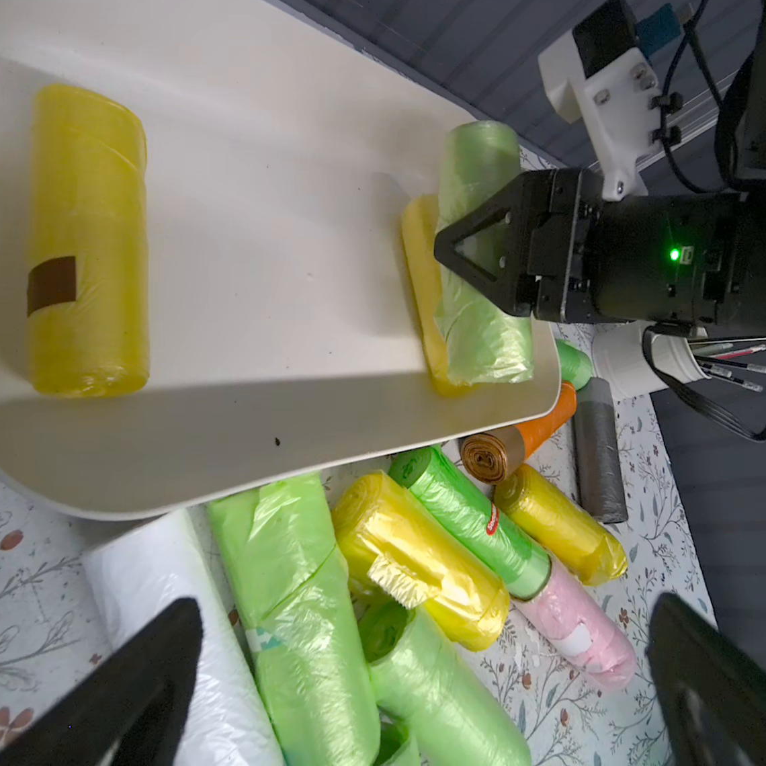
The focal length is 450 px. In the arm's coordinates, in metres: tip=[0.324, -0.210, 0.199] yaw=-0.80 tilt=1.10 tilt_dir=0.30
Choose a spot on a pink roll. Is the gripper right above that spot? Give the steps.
Pink roll: pixel (563, 610)
Spot straight below the gripper: (169, 607)
Gap right in the image ≈ 0.269 m
Gap up in the image ≈ -0.006 m
Image right, in the arm's axes = (cos(yaw), sin(yaw)) = (cos(-0.80), sin(-0.80)) = (0.697, -0.717)
Image up, in the arm's axes = (-sin(yaw), cos(yaw)) = (0.717, 0.697)
Move = gap right · image right + gap up · image up = 0.269 · (0.697, -0.717) + (-0.006) · (0.717, 0.697) = (0.183, -0.197) m
Target = tip + move = (0.324, -0.210) + (0.183, -0.197) = (0.507, -0.407) m
Distance to move = √(0.183² + (-0.197)²) = 0.269 m
Lined up (within 0.02 m)? 0.269 ≥ 0.02, so no
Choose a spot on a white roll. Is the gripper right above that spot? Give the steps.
White roll: pixel (150, 568)
Spot straight below the gripper: (169, 607)
Gap right in the image ≈ -0.021 m
Gap up in the image ≈ 0.014 m
Image right, in the arm's axes = (cos(yaw), sin(yaw)) = (cos(-0.80), sin(-0.80)) = (0.697, -0.717)
Image up, in the arm's axes = (-sin(yaw), cos(yaw)) = (0.717, 0.697)
Move = gap right · image right + gap up · image up = -0.021 · (0.697, -0.717) + 0.014 · (0.717, 0.697) = (-0.005, 0.025) m
Target = tip + move = (0.324, -0.210) + (-0.005, 0.025) = (0.319, -0.185) m
Distance to move = √((-0.005)² + 0.025²) = 0.025 m
Lined up (within 0.02 m)? 0.025 ≥ 0.02, so no
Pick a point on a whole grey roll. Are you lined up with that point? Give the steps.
Whole grey roll: pixel (599, 473)
Spot straight below the gripper: (169, 607)
Gap right in the image ≈ 0.380 m
Gap up in the image ≈ 0.109 m
Image right, in the arm's axes = (cos(yaw), sin(yaw)) = (cos(-0.80), sin(-0.80)) = (0.697, -0.717)
Image up, in the arm's axes = (-sin(yaw), cos(yaw)) = (0.717, 0.697)
Move = gap right · image right + gap up · image up = 0.380 · (0.697, -0.717) + 0.109 · (0.717, 0.697) = (0.343, -0.196) m
Target = tip + move = (0.324, -0.210) + (0.343, -0.196) = (0.667, -0.406) m
Distance to move = √(0.343² + (-0.196)²) = 0.395 m
Lined up (within 0.02 m)? 0.395 ≥ 0.02, so no
